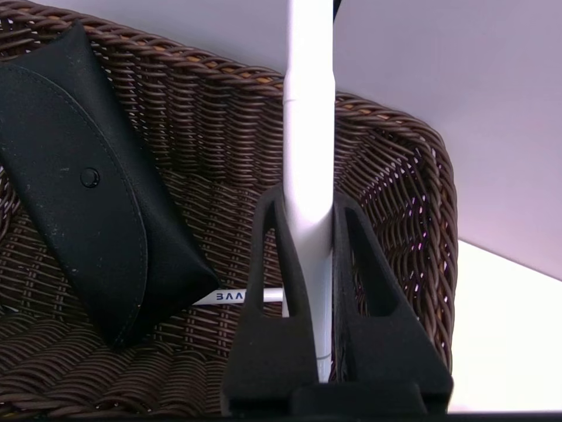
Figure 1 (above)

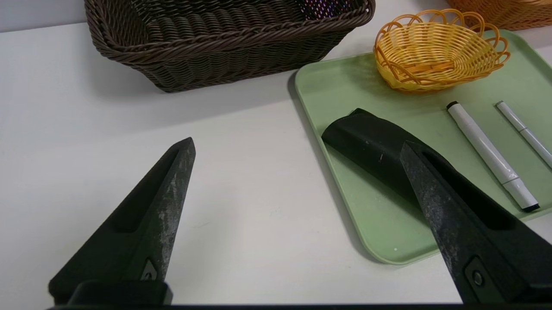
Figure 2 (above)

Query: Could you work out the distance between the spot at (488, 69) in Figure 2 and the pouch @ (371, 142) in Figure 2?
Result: 20.2cm.
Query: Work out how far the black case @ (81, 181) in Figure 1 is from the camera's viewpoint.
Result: 19.8cm.
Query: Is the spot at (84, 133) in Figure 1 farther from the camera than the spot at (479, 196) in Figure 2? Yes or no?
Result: Yes.
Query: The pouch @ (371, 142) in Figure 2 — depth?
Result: 29.2cm.
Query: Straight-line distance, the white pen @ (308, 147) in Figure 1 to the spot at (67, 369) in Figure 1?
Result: 15.7cm.
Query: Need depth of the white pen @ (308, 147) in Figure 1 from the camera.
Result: 11.6cm.
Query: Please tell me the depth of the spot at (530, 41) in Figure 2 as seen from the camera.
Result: 44.8cm.
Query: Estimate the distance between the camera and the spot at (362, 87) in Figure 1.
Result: 22.5cm.
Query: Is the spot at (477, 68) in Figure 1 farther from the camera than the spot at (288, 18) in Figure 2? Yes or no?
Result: No.
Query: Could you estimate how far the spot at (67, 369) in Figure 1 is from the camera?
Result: 17.7cm.
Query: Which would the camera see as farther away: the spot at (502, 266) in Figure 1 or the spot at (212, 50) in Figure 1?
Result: The spot at (502, 266) in Figure 1.
